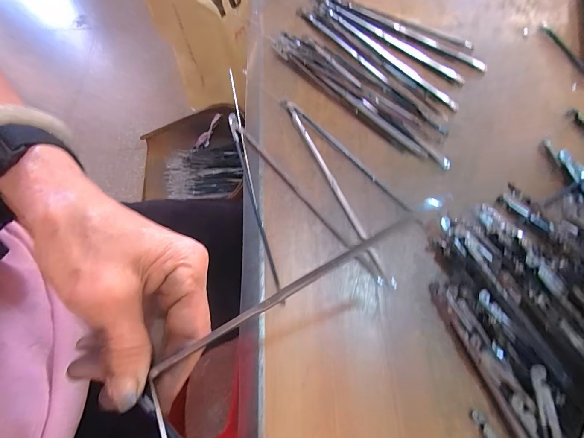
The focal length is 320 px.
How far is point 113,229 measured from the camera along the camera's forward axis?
0.533ft

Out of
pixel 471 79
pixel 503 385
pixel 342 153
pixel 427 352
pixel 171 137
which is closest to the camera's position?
pixel 503 385

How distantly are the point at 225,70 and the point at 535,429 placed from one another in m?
0.888

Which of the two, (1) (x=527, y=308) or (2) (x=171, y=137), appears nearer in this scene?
(1) (x=527, y=308)

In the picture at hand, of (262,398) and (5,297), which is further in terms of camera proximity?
(5,297)

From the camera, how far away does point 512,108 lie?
28.7cm

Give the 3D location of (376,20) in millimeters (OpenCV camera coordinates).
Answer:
(86, -202, 327)

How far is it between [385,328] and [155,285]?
0.150m

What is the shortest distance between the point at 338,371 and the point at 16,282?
0.238 meters

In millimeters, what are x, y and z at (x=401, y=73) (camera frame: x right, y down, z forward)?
(102, -136, 299)

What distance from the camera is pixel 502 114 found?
284 mm

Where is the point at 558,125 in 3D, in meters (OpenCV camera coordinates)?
(0.232, -0.082, 0.279)

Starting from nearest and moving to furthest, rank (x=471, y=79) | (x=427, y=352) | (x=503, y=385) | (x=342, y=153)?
1. (x=503, y=385)
2. (x=427, y=352)
3. (x=342, y=153)
4. (x=471, y=79)

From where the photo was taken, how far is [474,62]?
0.994 ft

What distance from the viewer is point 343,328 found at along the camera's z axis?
0.724 feet

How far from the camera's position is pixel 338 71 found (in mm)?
299

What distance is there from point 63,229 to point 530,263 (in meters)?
0.255

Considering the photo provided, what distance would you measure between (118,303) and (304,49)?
0.278m

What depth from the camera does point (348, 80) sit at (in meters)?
0.295

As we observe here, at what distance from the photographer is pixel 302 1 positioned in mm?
345

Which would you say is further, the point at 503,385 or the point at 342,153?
the point at 342,153

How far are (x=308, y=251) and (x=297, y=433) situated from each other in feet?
0.382

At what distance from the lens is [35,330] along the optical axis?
23.3 cm
